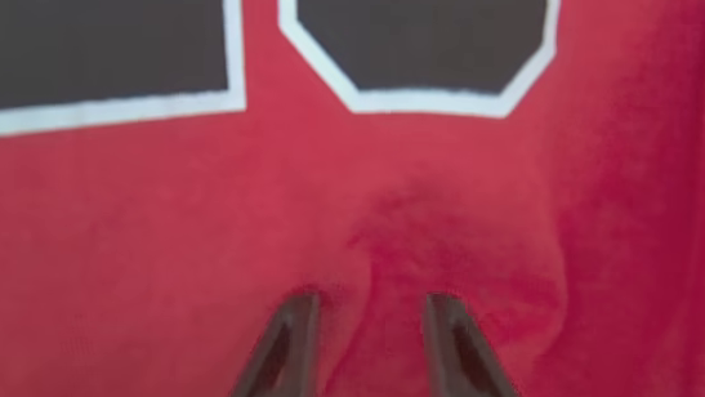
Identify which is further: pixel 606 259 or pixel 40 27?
pixel 606 259

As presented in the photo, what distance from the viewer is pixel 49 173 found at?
7.4 centimetres

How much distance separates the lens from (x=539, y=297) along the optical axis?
0.09 m

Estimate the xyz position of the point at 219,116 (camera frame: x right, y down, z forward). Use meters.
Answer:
(-0.016, -0.010, 0.078)

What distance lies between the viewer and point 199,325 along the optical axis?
0.08 metres

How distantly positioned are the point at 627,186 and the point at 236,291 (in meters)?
0.06

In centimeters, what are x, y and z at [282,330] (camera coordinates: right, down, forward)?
(-0.9, 1.6, 7.8)

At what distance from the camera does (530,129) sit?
0.09 meters

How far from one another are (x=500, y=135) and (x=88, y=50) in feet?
0.17

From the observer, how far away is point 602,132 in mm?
90

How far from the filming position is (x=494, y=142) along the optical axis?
3.33 inches

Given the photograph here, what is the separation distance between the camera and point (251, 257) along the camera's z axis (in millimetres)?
81

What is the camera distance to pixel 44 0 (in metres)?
0.07

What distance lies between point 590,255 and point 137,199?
0.06m

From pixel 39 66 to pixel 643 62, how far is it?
80 millimetres

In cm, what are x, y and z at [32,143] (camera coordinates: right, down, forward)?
(-3.6, -0.6, 7.3)

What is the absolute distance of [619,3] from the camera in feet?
0.30

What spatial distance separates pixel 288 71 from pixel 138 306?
1.37 inches
